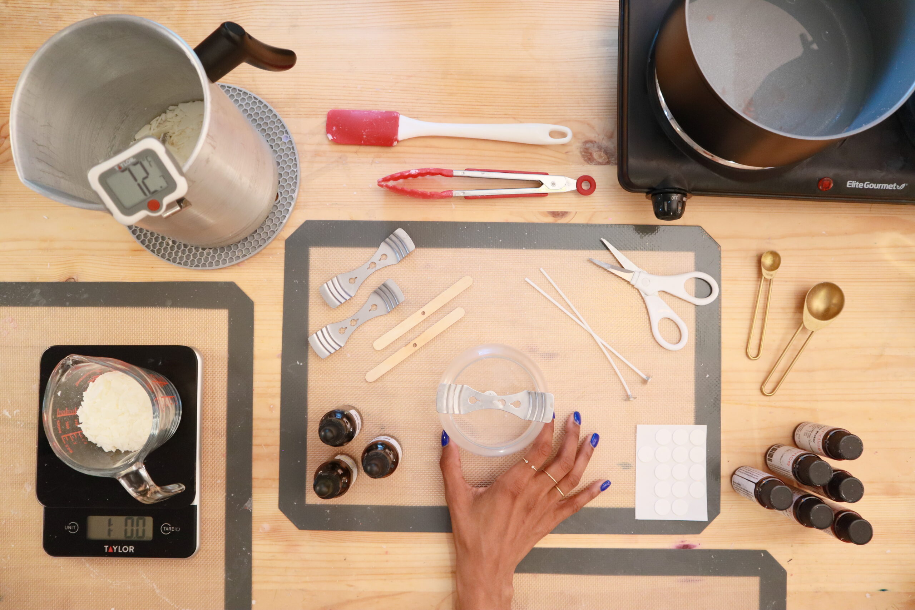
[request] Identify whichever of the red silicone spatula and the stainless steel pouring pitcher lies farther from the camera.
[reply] Of the red silicone spatula and the stainless steel pouring pitcher, the more remote from the camera is the red silicone spatula.
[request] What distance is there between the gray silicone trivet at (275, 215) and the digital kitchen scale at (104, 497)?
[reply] The real-world distance between the gray silicone trivet at (275, 215) and the digital kitchen scale at (104, 497) is approximately 12 in.
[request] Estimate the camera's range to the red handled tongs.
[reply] The red handled tongs is at a depth of 22 in.
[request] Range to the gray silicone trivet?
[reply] In camera coordinates, the gray silicone trivet has a depth of 22 in.
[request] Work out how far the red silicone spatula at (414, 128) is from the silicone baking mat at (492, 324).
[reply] Going straight from the red silicone spatula at (414, 128) to the silicone baking mat at (492, 324) covers 8 in.
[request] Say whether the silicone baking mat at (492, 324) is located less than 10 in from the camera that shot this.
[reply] No.
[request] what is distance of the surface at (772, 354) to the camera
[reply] The camera is separated from the surface at (772, 354) by 22 in.
